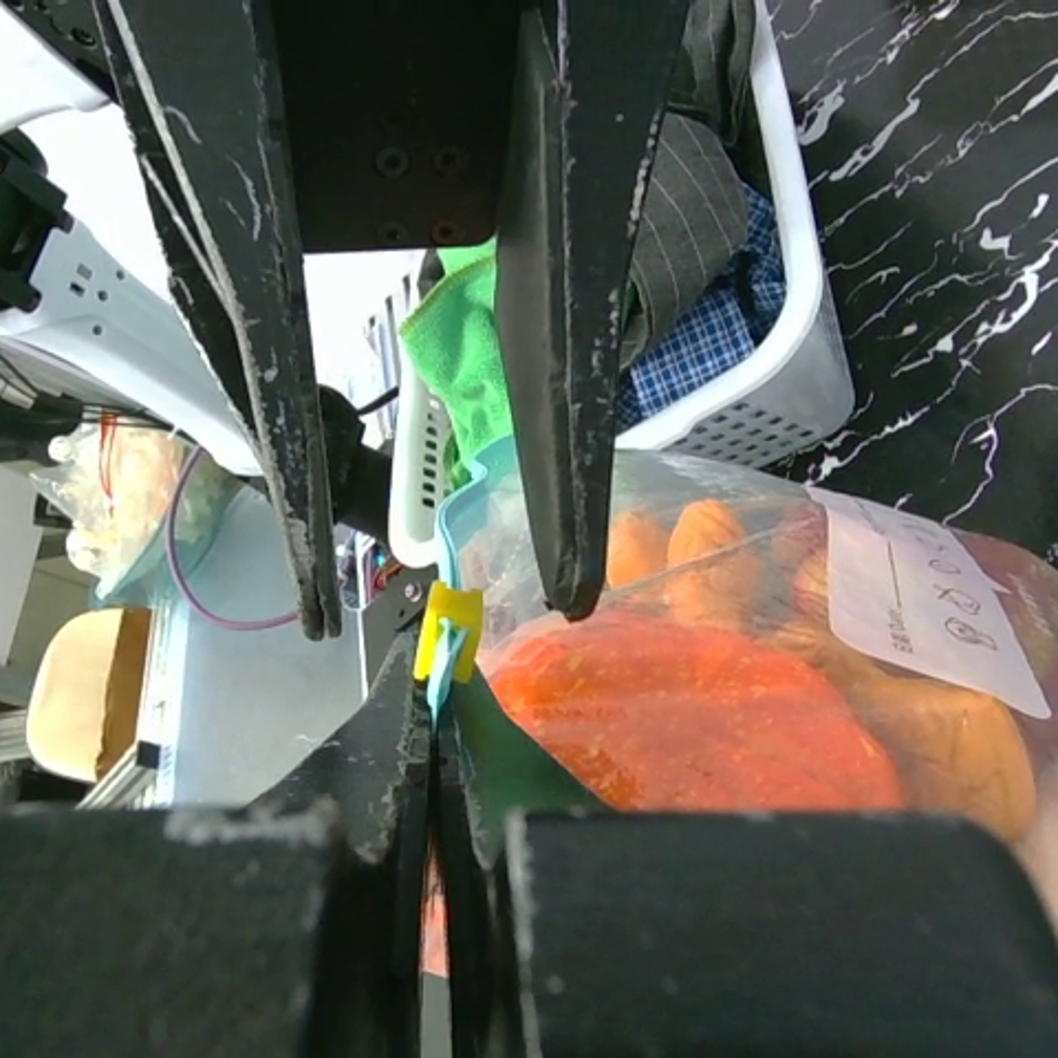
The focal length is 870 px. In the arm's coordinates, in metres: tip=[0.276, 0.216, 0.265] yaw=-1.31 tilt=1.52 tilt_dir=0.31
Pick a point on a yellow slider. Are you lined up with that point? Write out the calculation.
Yellow slider: pixel (448, 629)
Where the gripper would land if lowered straight down: (1016, 889)
Error right in the picture ≈ 0.024 m, ignoring height (the point only appears left of the landing spot because of the viewpoint)
Error up in the picture ≈ -0.014 m, ignoring height (the point only appears above the landing spot because of the viewpoint)
Picture right, in the arm's axes = (cos(yaw), sin(yaw)) = (cos(-1.31), sin(-1.31)) = (0.258, -0.966)
Picture up, in the arm's axes = (-sin(yaw), cos(yaw)) = (0.966, 0.258)
Move = error right × picture right + error up × picture up = 0.024 × (0.258, -0.966) + (-0.014) × (0.966, 0.258) = (-0.007, -0.027) m
Target = tip + move = (0.276, 0.216) + (-0.007, -0.027) = (0.269, 0.189) m
Length of the move = √((-0.007)² + (-0.027)²) = 0.028 m
Lined up (within 0.02 m)? 0.028 ≥ 0.02, so no
